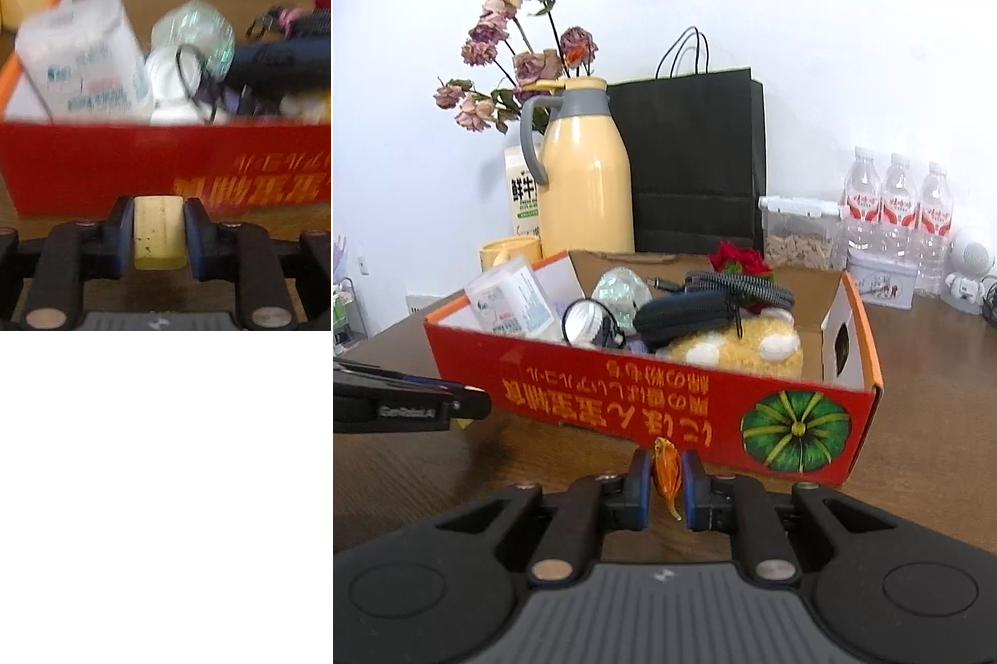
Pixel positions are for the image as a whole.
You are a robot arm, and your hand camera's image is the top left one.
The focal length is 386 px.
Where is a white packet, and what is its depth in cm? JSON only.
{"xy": [86, 61], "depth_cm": 20.6}
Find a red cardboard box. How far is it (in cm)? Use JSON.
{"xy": [266, 164], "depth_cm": 18.7}
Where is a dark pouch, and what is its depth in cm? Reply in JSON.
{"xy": [302, 61], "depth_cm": 22.8}
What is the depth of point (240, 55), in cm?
29.5
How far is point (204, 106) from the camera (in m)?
0.268
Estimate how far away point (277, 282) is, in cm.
7.1
